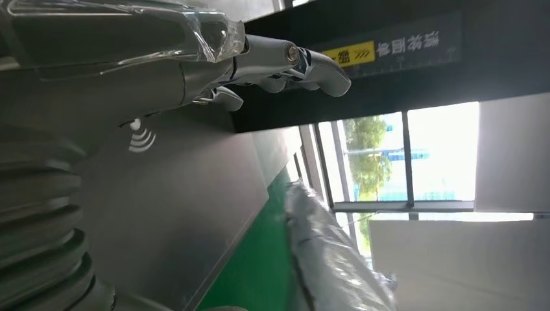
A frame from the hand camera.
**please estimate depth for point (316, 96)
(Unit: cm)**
37.5 centimeters

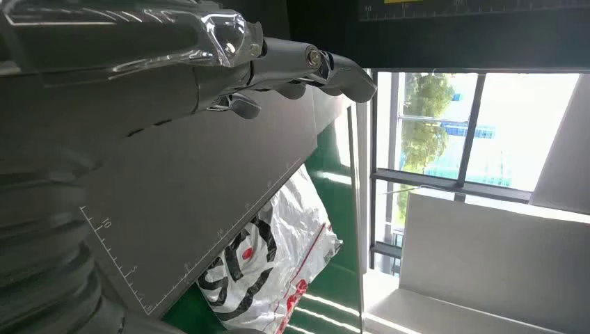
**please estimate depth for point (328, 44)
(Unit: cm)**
38.3 centimeters

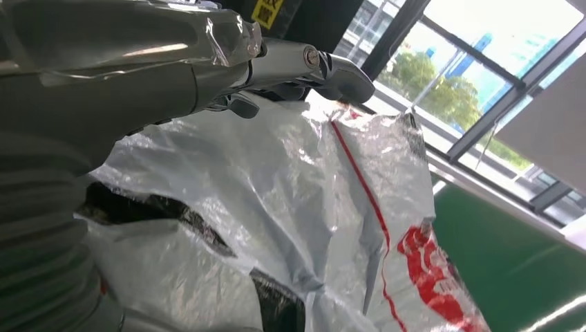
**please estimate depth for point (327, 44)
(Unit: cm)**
30.7 centimeters

